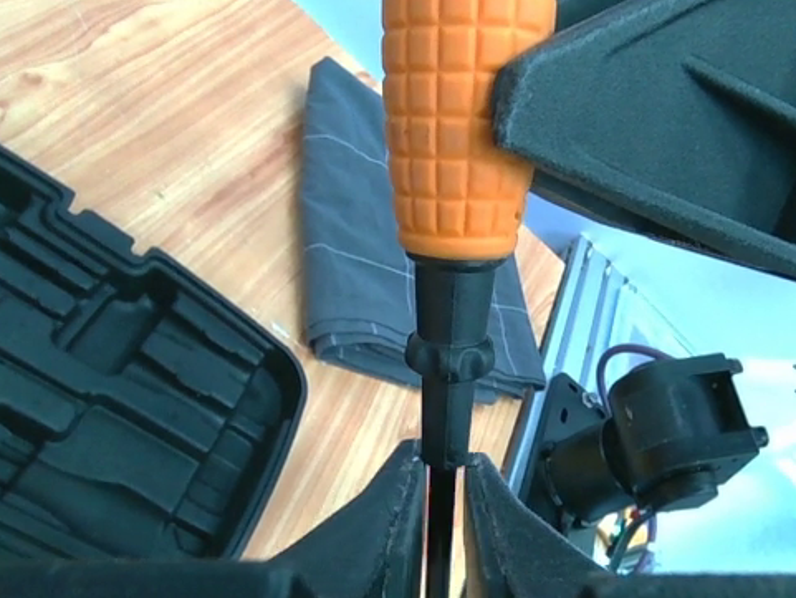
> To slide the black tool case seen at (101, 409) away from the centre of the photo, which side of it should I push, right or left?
right
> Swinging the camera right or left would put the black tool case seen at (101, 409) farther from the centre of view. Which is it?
right
